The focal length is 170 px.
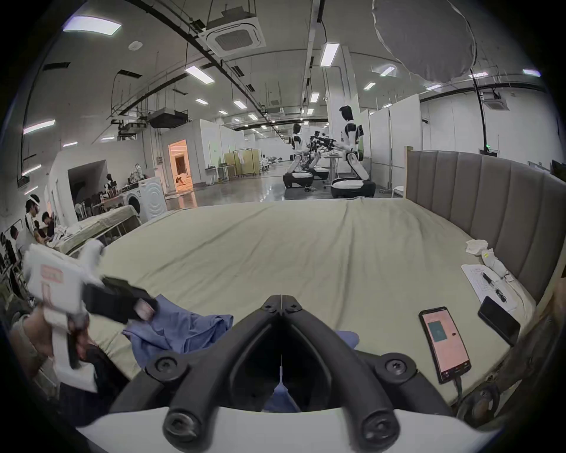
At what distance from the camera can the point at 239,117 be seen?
6.956 meters

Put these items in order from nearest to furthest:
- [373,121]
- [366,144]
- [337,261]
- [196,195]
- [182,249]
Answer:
[337,261]
[182,249]
[373,121]
[366,144]
[196,195]

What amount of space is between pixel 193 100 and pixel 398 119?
8.729 m

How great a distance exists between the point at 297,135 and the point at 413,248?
375.2 cm

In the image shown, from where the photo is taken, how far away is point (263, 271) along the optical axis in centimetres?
43.9

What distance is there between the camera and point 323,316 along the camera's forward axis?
0.953 ft

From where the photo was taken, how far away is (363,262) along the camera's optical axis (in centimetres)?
42.8

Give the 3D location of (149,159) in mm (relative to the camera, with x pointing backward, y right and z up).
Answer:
(-5472, -5898, 2983)

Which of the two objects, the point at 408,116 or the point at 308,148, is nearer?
the point at 408,116

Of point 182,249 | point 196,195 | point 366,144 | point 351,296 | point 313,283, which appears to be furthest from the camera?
point 196,195

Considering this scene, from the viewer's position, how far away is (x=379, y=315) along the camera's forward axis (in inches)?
10.51

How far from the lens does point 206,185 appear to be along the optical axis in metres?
6.571

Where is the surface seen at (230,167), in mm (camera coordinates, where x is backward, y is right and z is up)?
(-7334, -2458, 2786)

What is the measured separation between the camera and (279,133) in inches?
274.89

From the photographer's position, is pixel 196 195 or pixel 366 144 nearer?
pixel 366 144

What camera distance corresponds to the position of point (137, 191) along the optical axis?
1980mm

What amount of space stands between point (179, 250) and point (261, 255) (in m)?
0.346

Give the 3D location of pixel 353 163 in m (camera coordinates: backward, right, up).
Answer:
(-2.325, 1.089, 0.983)

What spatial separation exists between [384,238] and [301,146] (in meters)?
3.544

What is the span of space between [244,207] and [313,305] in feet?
2.809

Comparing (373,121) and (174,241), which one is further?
(373,121)

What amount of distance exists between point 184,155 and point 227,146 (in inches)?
83.52

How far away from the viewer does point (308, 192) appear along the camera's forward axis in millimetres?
3444
